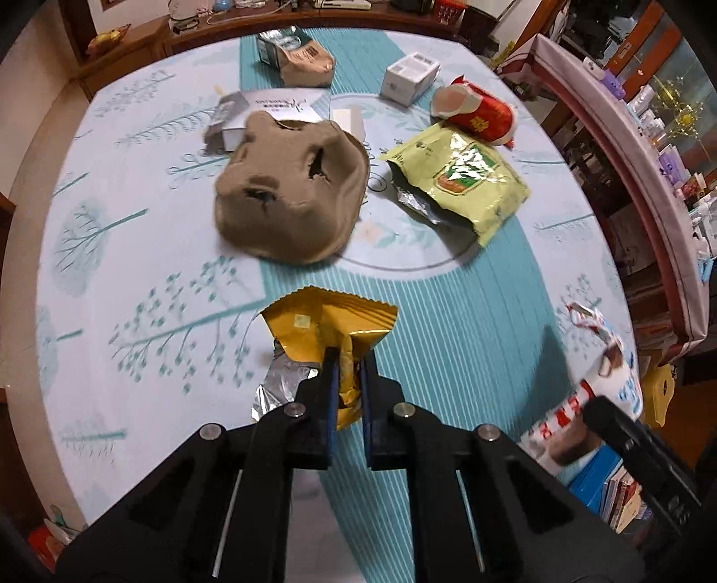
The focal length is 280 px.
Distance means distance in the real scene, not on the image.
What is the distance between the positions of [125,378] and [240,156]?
16.8 centimetres

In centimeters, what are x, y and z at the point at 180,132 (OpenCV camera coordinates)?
(-16.5, -14.6, 19.8)

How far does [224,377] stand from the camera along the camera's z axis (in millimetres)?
150

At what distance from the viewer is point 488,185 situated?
0.651ft

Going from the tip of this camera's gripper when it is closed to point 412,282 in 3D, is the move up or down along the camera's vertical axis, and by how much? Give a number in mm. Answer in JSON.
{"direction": "up", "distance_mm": 36}

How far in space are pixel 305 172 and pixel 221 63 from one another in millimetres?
285

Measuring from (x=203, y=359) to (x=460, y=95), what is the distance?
29.3 centimetres

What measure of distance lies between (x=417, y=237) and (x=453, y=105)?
5.59 inches

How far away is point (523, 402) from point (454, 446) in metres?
0.16

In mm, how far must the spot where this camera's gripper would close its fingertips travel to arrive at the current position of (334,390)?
42

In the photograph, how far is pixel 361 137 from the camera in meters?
0.22

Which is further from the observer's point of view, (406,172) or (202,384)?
(406,172)

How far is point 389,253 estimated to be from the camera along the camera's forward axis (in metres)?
0.19

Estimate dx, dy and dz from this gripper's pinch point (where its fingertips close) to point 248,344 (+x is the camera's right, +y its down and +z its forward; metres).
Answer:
(-0.063, 0.003, 0.028)

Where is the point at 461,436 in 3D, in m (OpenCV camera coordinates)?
(0.032, 0.045, 0.068)

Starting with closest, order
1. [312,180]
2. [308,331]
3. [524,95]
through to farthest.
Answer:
[308,331] → [312,180] → [524,95]

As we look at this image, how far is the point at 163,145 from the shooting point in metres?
0.19

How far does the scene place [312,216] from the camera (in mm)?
145

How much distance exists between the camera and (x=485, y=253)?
0.21 m

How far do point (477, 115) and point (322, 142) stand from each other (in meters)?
0.17

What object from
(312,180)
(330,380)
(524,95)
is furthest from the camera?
(524,95)

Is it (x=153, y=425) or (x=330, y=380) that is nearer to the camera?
(x=330, y=380)

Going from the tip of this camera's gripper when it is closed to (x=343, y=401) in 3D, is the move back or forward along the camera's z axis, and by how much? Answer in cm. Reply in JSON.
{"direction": "back", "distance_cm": 2.4}

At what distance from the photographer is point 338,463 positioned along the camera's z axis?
14.5 centimetres

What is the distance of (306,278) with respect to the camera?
0.18 meters

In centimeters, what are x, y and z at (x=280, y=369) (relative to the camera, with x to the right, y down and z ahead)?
(-3.3, 4.0, 12.1)
